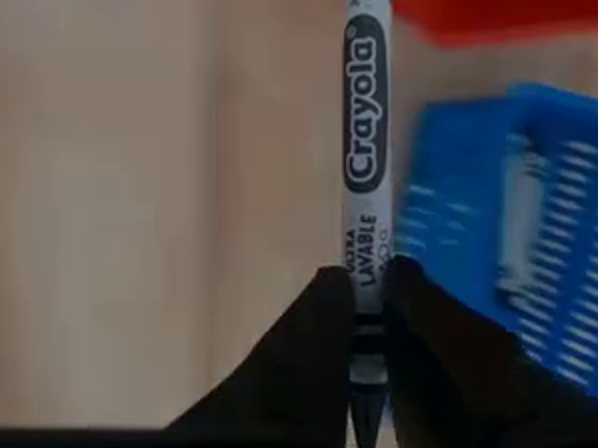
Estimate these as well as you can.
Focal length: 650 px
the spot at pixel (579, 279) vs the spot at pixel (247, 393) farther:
The spot at pixel (579, 279).
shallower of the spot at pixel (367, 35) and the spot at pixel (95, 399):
The spot at pixel (367, 35).
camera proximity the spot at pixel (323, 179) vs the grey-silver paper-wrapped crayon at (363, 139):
The grey-silver paper-wrapped crayon at (363, 139).
